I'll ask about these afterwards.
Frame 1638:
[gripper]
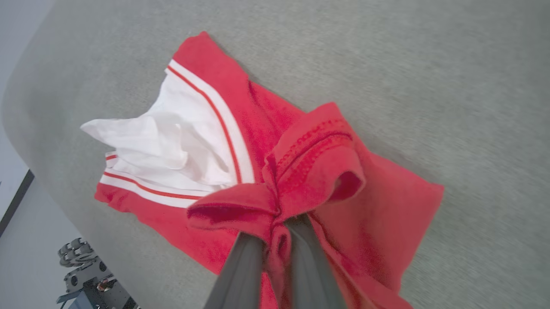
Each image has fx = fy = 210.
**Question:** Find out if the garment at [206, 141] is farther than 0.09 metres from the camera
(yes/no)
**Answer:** Yes

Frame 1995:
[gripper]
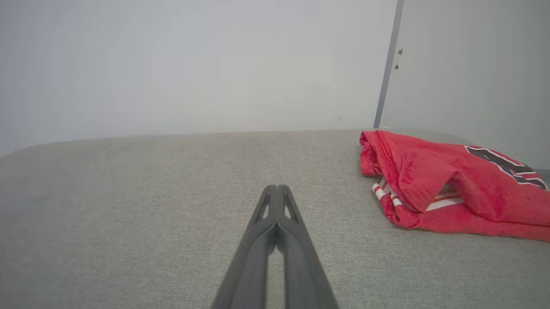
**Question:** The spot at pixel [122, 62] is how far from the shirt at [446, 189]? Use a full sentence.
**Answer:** The direct distance between the shirt at [446, 189] and the spot at pixel [122, 62] works out to 0.680 metres.

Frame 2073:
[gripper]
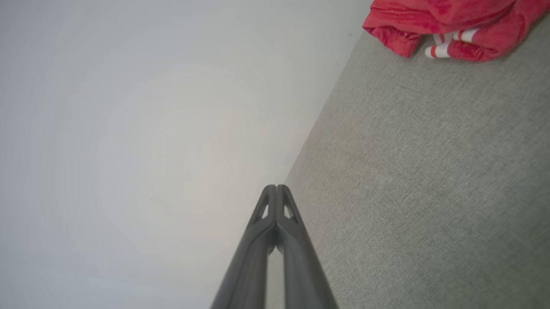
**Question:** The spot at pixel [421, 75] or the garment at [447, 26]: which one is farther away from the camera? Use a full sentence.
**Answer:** Of the spot at pixel [421, 75] and the garment at [447, 26], the one sitting further away is the spot at pixel [421, 75].

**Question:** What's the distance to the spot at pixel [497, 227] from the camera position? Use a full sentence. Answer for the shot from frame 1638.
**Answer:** Looking through the camera, the spot at pixel [497, 227] is about 0.143 metres away.

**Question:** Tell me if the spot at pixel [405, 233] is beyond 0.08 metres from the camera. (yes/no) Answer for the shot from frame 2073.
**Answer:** Yes

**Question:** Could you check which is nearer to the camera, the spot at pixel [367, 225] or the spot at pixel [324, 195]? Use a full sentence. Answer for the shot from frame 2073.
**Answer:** Out of the spot at pixel [367, 225] and the spot at pixel [324, 195], closest to the camera is the spot at pixel [367, 225].

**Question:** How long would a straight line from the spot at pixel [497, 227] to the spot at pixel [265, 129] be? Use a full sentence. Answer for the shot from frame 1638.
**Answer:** From the spot at pixel [497, 227] to the spot at pixel [265, 129] it is 0.183 metres.

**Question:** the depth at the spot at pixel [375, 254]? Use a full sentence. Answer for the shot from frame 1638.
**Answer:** The spot at pixel [375, 254] lies at roughly 0.142 metres from the camera.

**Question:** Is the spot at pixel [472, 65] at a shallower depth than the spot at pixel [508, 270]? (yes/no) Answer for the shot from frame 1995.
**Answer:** No

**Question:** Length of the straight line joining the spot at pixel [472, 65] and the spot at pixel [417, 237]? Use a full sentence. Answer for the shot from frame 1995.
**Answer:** The spot at pixel [472, 65] and the spot at pixel [417, 237] are 0.568 metres apart.

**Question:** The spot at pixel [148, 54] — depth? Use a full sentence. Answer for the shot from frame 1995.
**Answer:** The spot at pixel [148, 54] appears at a camera distance of 0.504 metres.

